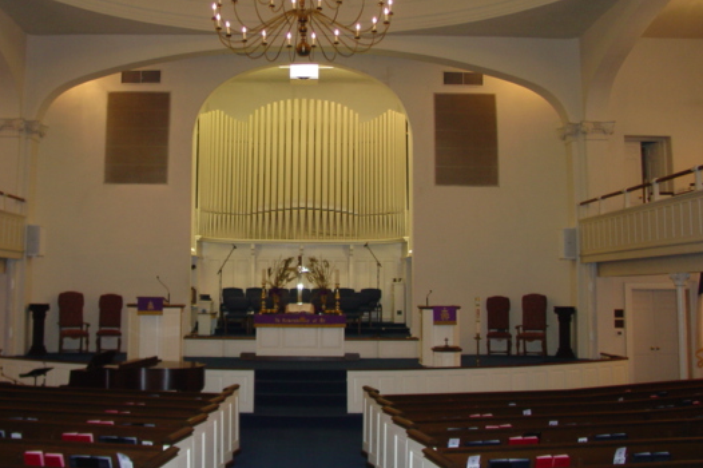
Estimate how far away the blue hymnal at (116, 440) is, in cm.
518.4
